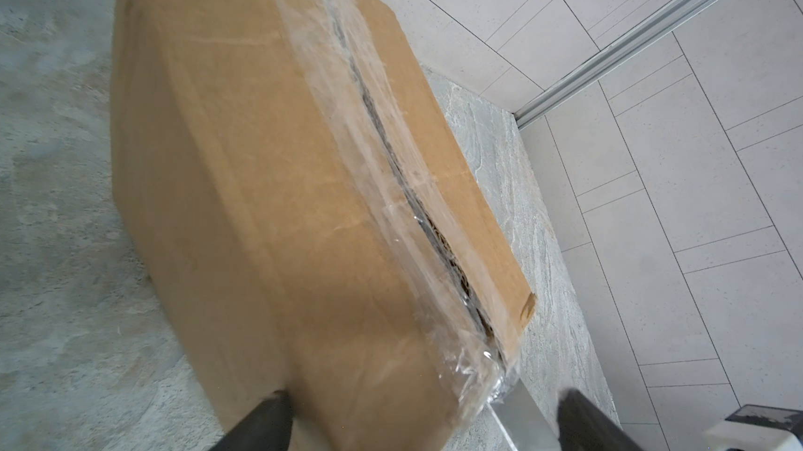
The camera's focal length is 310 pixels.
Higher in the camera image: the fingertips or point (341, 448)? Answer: In the camera image, the fingertips appear higher than point (341, 448).
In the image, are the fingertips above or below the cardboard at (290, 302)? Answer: In the image, the fingertips are below the cardboard at (290, 302).
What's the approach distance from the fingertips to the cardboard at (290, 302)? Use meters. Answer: The cardboard at (290, 302) is 0.010 meters ahead.
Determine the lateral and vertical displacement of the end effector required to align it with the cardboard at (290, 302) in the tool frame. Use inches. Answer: The gripper should go 1.4 inches to the left and 1.2 inches up.
